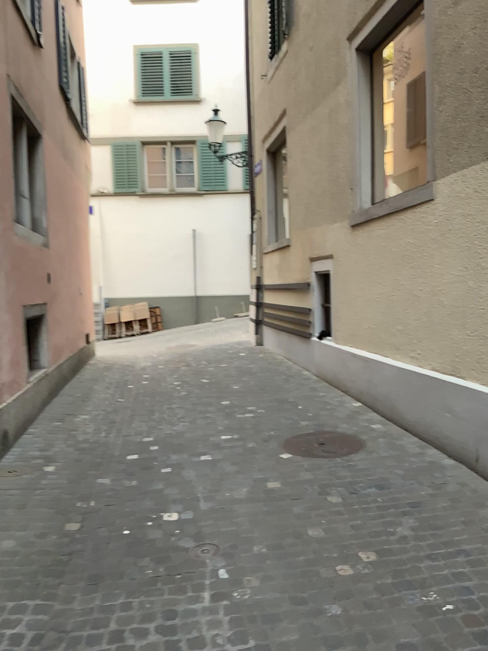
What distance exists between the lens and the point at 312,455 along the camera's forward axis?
14.3 ft

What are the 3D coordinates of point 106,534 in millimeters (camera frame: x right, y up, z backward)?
(-809, -1230, -3188)

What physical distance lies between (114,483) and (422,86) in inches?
162

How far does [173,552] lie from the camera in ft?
9.71

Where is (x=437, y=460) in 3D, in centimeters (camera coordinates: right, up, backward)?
(145, -103, -410)

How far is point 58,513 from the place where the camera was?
136 inches

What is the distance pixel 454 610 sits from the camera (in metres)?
2.36

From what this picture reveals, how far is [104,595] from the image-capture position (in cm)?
259

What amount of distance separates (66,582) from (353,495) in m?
1.81

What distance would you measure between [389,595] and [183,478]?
6.22 ft

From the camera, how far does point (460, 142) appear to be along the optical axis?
395 centimetres

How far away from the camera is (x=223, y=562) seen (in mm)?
2834

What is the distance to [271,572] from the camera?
107 inches

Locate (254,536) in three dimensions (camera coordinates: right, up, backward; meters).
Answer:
(0.05, -1.21, -3.09)

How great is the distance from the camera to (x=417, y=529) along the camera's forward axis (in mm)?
3061

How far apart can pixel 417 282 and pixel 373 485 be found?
5.96 ft
